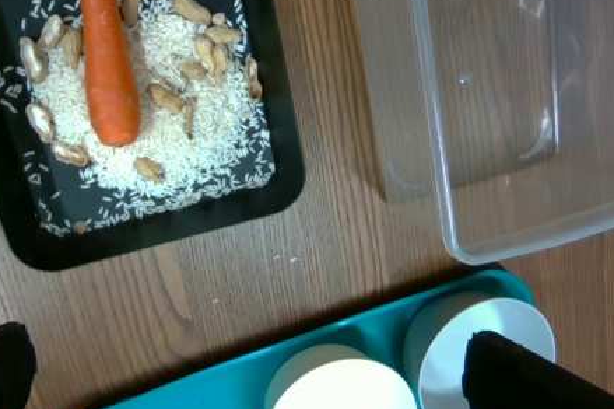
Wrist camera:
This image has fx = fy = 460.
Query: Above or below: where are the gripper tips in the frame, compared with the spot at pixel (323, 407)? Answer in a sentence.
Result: In the frame, the gripper tips are above the spot at pixel (323, 407).
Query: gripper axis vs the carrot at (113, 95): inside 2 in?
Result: no
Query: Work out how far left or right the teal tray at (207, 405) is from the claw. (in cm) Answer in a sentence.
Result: The horizontal offset in the image from the tool tip to the teal tray at (207, 405) is 3.3 cm left.
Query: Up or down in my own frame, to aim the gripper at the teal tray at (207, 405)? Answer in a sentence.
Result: In the gripper's own frame, the vertical direction toward the teal tray at (207, 405) is down.
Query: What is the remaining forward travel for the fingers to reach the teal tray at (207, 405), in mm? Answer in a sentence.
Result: Along the gripper's pointing direction, the teal tray at (207, 405) lies ahead of the fingertips by 172 mm.
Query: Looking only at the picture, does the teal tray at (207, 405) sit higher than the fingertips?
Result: No.
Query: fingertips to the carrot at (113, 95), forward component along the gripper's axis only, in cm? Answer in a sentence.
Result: The remaining forward travel before the fingers are even with the carrot at (113, 95) is 19.3 cm.
